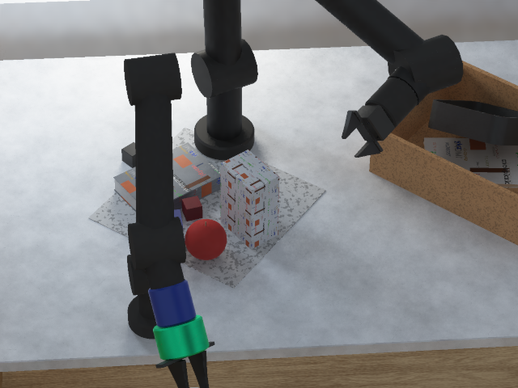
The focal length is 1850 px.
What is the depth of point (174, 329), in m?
3.001
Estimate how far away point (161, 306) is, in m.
3.009
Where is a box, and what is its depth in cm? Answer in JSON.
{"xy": [249, 199], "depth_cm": 359.1}
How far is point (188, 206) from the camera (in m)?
3.719
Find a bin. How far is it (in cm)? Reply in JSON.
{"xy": [475, 122], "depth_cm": 374.1}
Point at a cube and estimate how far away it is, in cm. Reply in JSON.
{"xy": [192, 208], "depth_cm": 371.6}
